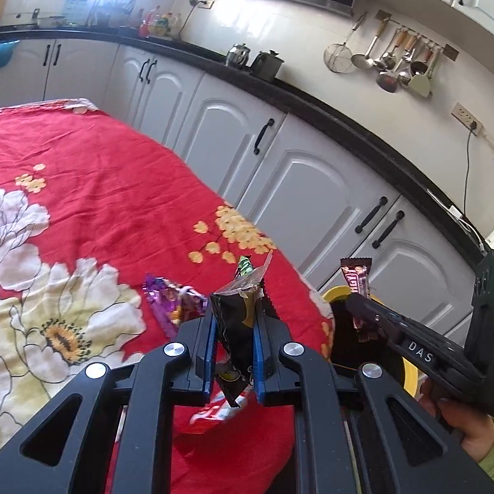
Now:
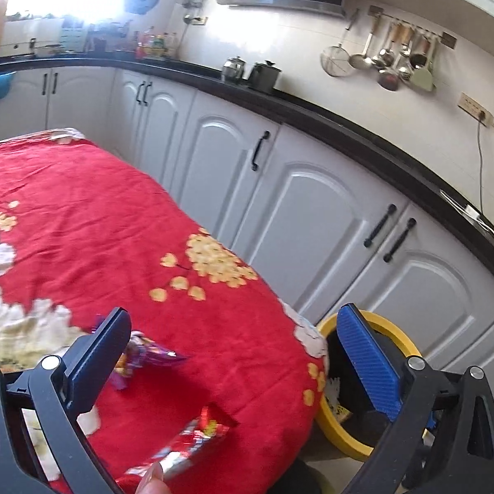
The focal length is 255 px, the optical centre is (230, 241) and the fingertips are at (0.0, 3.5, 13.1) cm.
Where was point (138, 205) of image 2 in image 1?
[167, 176]
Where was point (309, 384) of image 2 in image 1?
[324, 339]
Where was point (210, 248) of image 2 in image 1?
[237, 219]
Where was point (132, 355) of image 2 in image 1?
[188, 308]
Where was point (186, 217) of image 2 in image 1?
[210, 190]
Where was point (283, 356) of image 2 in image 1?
[303, 313]
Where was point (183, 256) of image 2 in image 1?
[213, 224]
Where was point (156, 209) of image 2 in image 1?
[184, 181]
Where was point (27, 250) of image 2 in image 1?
[62, 211]
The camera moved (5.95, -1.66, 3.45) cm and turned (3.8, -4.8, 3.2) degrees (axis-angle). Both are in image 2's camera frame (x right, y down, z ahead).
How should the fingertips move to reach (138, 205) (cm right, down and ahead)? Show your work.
In image 1: (167, 176)
Lens distortion: small
With the camera's turn undone = (167, 176) rotated by (-3.8, 4.8, -3.2) degrees = (187, 198)
Parallax in x = 187 − 138 = 49 px
Pixels from centre = 187 − 230 = -43 px
Depth = (focal length × move right − pixels from centre × move ahead) ÷ parallax = (255 × 5.95 − (-43) × 3.45) ÷ 49 = (1517.25 − (-148.35)) ÷ 49 = 1665.6 ÷ 49 = 34.0 cm
Right of the camera ≈ -13.0 cm
Down from the camera ≈ -5.1 cm
Offset = (right, down, depth) − fingertips = (-13.0, -5.1, 34.0) − (0.0, 3.5, 13.1) = (-13.0, -8.6, 20.9) cm
Is that point where the fingertips would close? no
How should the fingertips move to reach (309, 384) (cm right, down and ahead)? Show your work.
In image 1: (324, 339)
Lens distortion: large, but it mostly cancels out here
With the camera's turn undone = (324, 339) rotated by (-3.8, 4.8, -3.2) degrees = (358, 357)
Parallax in x = 358 − 309 = 49 px
Pixels from centre = 358 − 230 = 128 px
Depth = (focal length × move right − pixels from centre × move ahead) ÷ parallax = (255 × 5.95 − 128 × 3.45) ÷ 49 = (1517.25 − 441.6) ÷ 49 = 1075.65 ÷ 49 = 22.0 cm
Right of the camera ≈ 8.0 cm
Down from the camera ≈ 14.5 cm
Offset = (right, down, depth) − fingertips = (8.0, 14.5, 22.0) − (0.0, 3.5, 13.1) = (8.0, 11.0, 8.9) cm
Is that point where the fingertips would close? no
